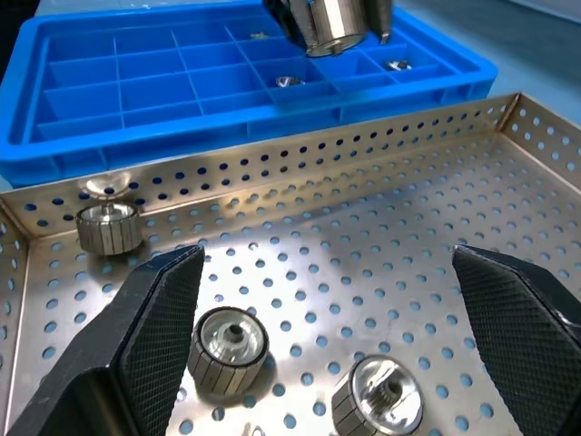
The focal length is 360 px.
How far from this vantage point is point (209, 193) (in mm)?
253

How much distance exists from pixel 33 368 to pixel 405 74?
0.354 m

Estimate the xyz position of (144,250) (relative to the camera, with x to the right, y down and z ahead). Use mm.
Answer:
(-87, 20, 224)

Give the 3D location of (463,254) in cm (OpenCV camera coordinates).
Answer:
(4.8, 1.0, 9.4)

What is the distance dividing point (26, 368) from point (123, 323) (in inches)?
6.11

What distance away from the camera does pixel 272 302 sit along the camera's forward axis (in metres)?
0.204

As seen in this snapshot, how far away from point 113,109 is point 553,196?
1.215 feet

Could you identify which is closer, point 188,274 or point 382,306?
point 188,274

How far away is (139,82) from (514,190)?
0.324m

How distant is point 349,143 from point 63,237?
0.690 ft

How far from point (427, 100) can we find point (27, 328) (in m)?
0.311

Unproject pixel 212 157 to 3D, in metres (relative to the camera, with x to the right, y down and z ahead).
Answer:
(-0.047, -0.040, 0.234)

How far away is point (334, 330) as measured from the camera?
0.636ft

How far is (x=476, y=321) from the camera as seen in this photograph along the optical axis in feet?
0.297

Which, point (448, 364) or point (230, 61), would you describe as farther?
point (230, 61)

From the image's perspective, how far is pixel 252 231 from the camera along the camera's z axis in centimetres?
23.9

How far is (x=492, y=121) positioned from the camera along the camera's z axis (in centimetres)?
32.3

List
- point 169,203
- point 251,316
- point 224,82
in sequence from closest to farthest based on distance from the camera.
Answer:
point 251,316 → point 169,203 → point 224,82

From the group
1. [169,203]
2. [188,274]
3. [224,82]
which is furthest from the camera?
[224,82]

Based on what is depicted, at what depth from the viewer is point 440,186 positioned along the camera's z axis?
279 millimetres

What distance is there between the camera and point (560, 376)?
61 mm

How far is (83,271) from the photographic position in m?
0.211

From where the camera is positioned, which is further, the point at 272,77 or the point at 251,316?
the point at 272,77
